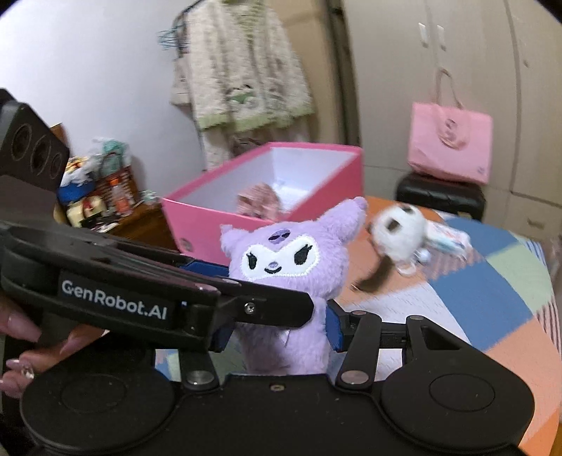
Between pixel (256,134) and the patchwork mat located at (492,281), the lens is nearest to the patchwork mat located at (492,281).
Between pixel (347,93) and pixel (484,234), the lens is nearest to pixel (484,234).
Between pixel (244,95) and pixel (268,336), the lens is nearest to pixel (268,336).
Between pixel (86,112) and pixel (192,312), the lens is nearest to pixel (192,312).
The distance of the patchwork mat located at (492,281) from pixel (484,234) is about 125 millimetres.
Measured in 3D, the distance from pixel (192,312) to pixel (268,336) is 62 millimetres.
